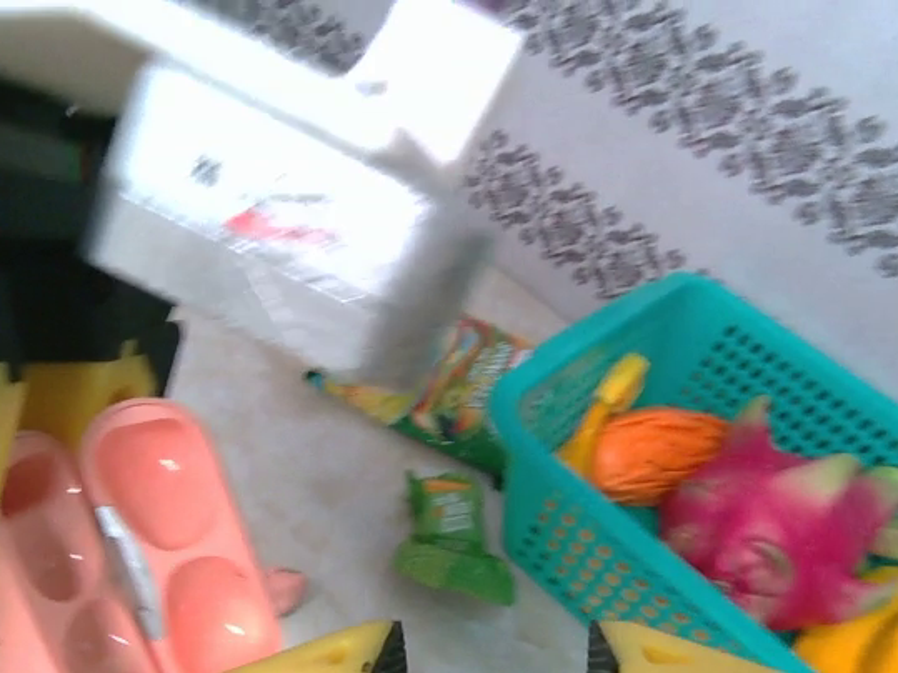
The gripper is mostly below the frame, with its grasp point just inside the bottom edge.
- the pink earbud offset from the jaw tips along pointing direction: 163 mm
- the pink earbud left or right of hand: left
